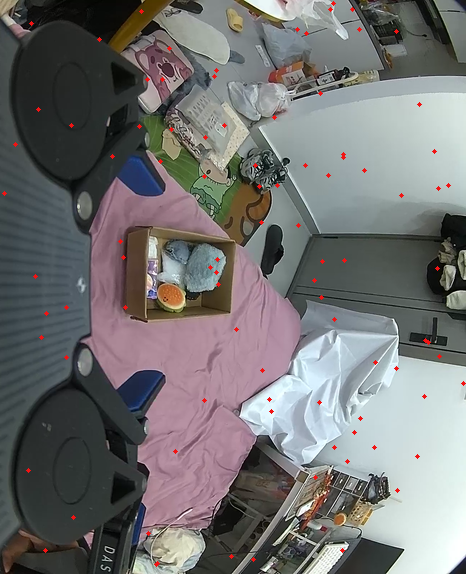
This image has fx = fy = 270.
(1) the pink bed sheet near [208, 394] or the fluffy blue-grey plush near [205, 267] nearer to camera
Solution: the fluffy blue-grey plush
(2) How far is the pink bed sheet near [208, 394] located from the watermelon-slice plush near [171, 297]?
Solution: about 294 millimeters
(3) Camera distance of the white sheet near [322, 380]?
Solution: about 942 millimeters
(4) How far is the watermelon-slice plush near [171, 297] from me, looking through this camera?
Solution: about 487 millimeters
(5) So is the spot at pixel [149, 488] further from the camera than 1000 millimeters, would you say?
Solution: no
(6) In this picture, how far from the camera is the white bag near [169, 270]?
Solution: about 506 millimeters
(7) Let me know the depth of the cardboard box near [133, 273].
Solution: about 433 millimeters
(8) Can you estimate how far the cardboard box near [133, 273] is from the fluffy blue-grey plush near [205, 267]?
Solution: about 134 millimeters
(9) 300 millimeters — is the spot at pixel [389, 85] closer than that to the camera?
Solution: no
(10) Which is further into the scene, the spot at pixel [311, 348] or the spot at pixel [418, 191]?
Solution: the spot at pixel [418, 191]
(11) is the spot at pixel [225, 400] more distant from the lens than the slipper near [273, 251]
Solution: no
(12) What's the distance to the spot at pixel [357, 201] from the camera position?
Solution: about 1399 millimeters
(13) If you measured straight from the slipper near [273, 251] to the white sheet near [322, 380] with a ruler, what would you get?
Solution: about 764 millimeters
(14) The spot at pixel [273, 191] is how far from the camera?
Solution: about 1511 millimeters
